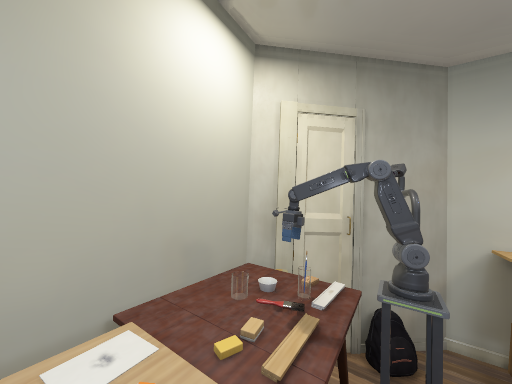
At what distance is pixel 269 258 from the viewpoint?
65.71 inches

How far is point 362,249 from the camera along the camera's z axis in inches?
68.14

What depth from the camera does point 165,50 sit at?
3.460ft

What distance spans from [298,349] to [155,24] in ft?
4.874

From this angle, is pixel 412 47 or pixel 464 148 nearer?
pixel 412 47

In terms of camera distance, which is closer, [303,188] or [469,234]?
[303,188]

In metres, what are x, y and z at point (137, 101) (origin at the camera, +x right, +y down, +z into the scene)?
(-0.536, -0.409, 0.944)

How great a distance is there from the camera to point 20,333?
2.158 ft

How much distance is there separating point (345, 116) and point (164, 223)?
1.632 meters

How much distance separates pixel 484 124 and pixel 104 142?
2710 mm

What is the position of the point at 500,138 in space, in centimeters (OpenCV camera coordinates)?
(198.6, -43.5, 169.6)

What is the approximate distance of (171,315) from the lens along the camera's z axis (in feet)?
2.781

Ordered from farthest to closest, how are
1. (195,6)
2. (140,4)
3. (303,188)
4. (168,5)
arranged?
(195,6)
(168,5)
(140,4)
(303,188)

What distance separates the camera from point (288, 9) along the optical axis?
1.394 metres

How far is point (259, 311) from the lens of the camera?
2.970 feet

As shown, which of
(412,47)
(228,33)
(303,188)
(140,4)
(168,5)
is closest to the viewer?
(303,188)

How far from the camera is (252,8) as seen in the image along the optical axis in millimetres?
1398

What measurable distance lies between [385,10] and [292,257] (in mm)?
1824

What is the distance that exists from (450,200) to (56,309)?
8.787 feet

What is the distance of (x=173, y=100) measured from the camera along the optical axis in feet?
3.595

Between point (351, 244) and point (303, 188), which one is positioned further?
point (351, 244)

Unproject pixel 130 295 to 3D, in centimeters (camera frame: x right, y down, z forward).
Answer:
(-55.9, 46.1, 93.0)

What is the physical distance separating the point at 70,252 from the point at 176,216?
0.447m
